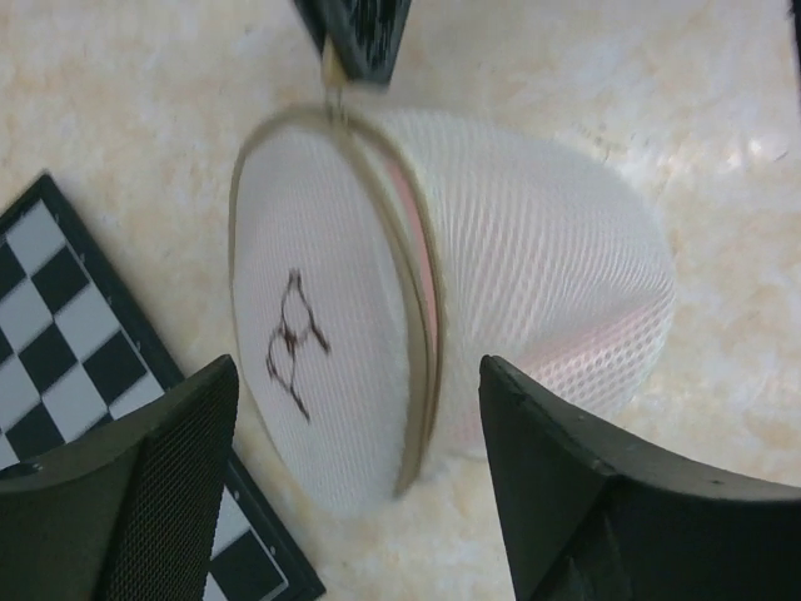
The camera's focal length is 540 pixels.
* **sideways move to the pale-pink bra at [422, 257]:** 1.8 cm to the right.
